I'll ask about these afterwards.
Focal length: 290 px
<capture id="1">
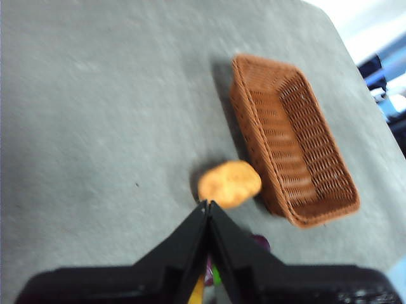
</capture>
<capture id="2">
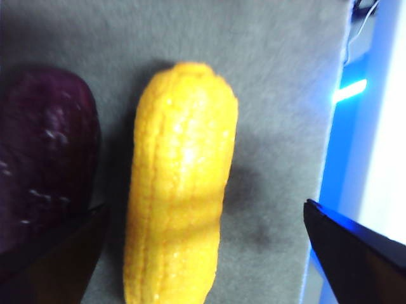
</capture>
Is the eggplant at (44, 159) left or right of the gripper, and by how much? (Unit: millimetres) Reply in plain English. From here, 66 millimeters left.
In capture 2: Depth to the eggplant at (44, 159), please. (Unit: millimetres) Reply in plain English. I'd estimate 118 millimeters.
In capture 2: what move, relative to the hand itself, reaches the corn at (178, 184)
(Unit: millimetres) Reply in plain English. It needs 11 millimeters left, 21 millimeters up and 14 millimeters back.
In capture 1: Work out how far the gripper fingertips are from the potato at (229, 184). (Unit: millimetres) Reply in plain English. roughly 218 millimeters
